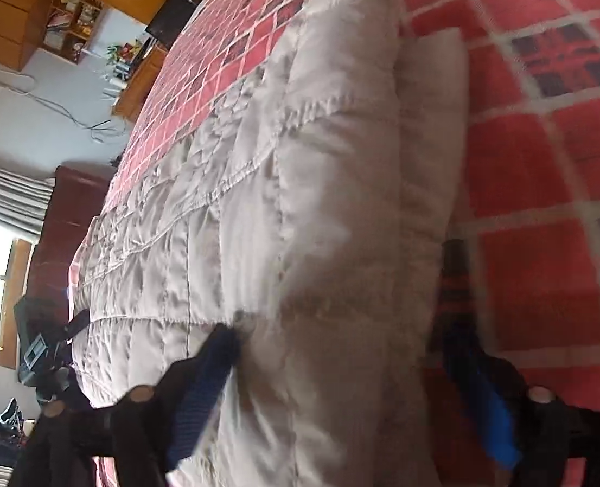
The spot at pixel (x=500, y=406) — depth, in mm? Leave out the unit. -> 60
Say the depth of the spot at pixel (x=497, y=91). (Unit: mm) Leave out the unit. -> 120
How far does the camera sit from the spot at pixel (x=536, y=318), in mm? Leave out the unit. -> 89
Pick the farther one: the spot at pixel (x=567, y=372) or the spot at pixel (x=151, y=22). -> spot at pixel (x=151, y=22)
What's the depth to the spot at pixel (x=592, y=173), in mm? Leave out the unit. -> 84
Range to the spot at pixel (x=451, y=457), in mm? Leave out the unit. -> 92
